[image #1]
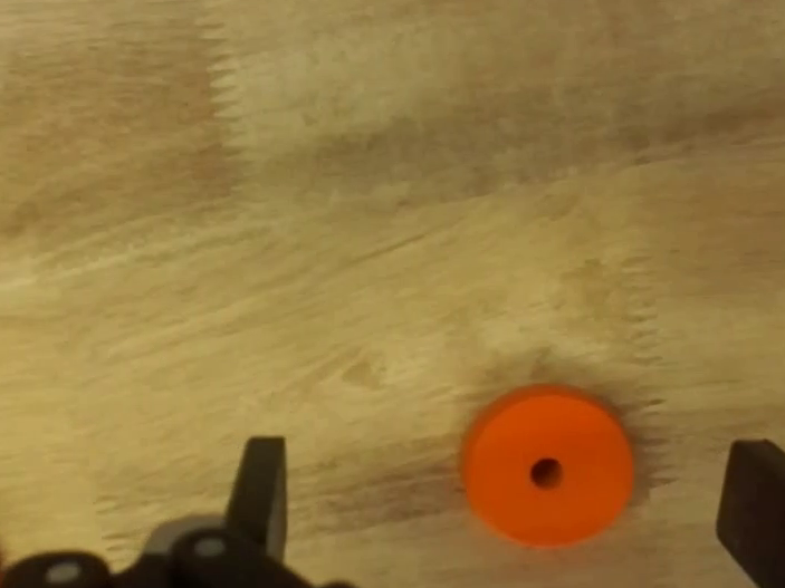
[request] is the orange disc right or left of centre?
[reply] Right.
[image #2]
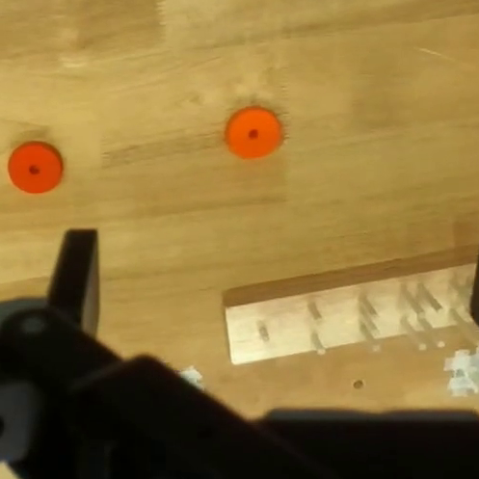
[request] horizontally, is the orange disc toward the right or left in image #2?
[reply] Left.
